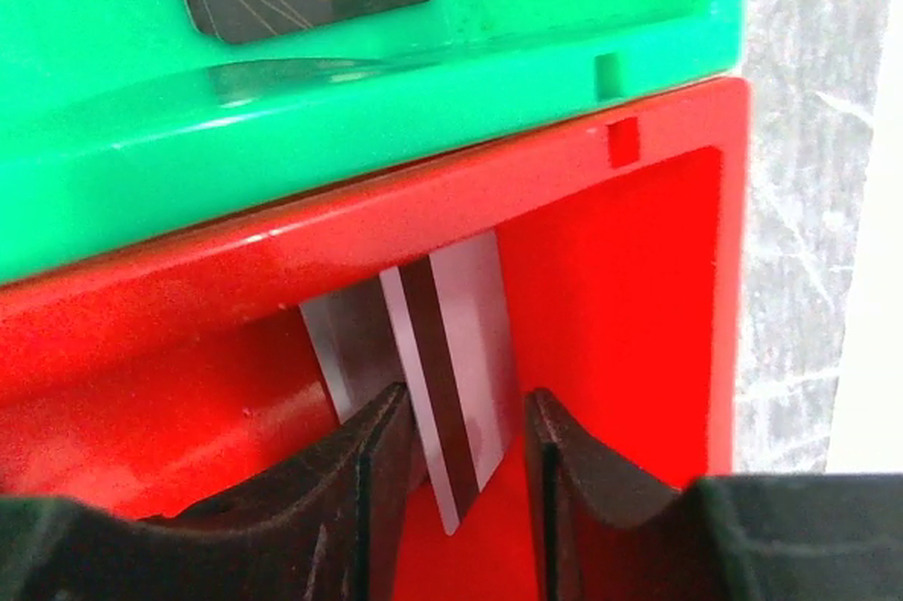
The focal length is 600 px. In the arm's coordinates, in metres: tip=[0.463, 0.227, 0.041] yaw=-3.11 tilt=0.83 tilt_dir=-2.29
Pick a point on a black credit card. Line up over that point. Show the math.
Black credit card: pixel (241, 0)
Spot straight below the gripper: (448, 373)
Error right in the picture ≈ -0.039 m
Error up in the picture ≈ 0.087 m
Picture right, in the arm's axes = (cos(yaw), sin(yaw)) = (cos(-3.11), sin(-3.11)) = (-1.000, -0.032)
Picture up, in the arm's axes = (-sin(yaw), cos(yaw)) = (0.032, -1.000)
Move = error right × picture right + error up × picture up = -0.039 × (-1.000, -0.032) + 0.087 × (0.032, -1.000) = (0.042, -0.086) m
Target = tip + move = (0.463, 0.227) + (0.042, -0.086) = (0.505, 0.141) m
Length of the move = √(0.042² + (-0.086)²) = 0.096 m
Lined up to begin with (within 0.02 m)? 0.096 ≥ 0.02, so no
